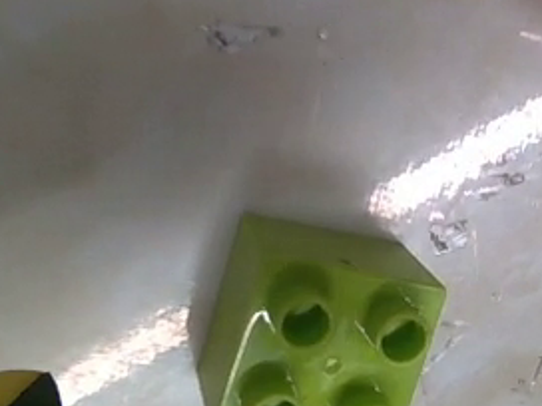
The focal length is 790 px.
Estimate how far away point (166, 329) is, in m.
0.136
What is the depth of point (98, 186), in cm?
12.7
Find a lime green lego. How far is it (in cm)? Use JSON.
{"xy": [325, 319], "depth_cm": 11.9}
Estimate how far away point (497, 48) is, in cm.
13.9
